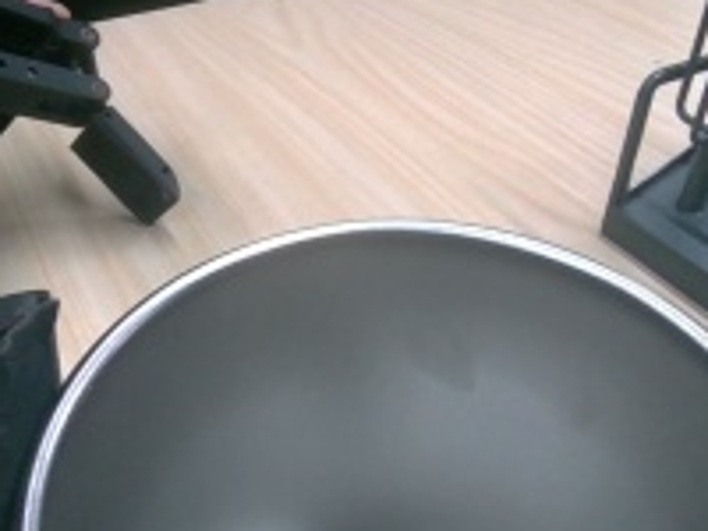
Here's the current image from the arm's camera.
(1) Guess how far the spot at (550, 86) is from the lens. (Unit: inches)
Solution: 14.7 inches from the camera.
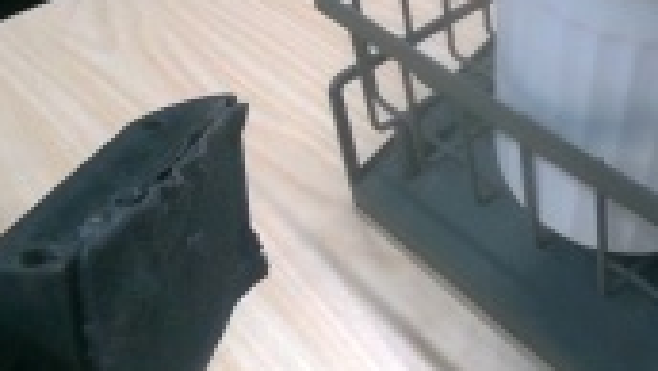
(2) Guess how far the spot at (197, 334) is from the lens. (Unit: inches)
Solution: 3.5 inches from the camera.
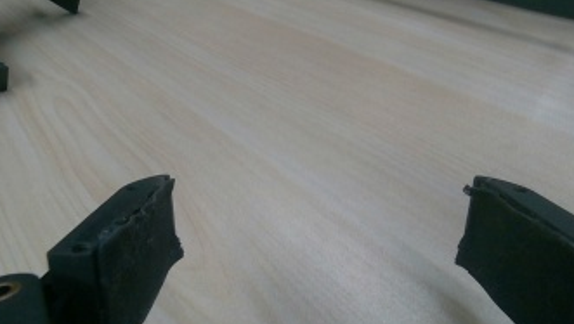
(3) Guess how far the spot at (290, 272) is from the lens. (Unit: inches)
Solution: 4.9 inches from the camera.
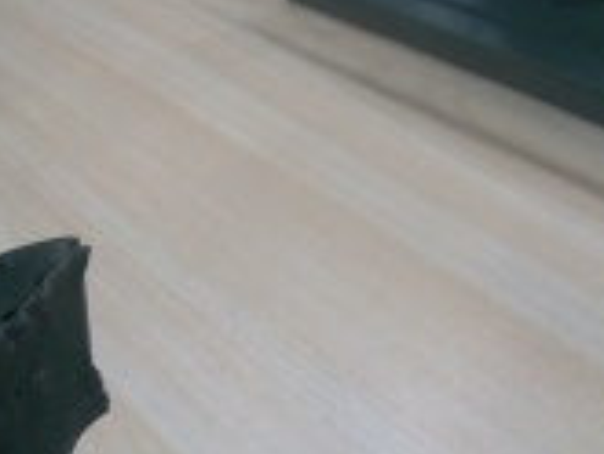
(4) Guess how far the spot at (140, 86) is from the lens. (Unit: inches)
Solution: 11.6 inches from the camera.
